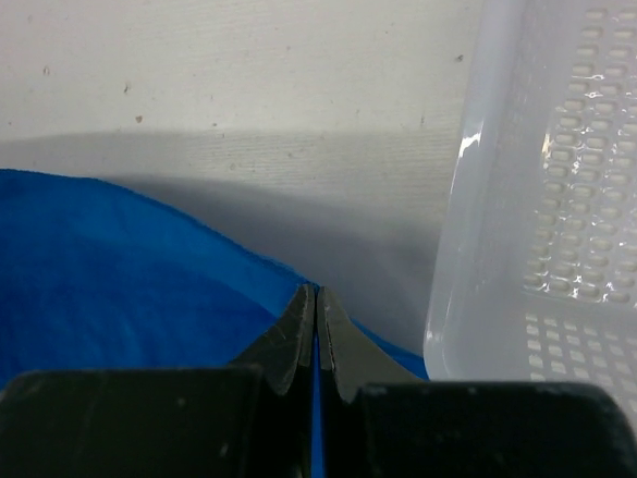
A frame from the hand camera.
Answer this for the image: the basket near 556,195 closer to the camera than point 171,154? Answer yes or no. Yes.
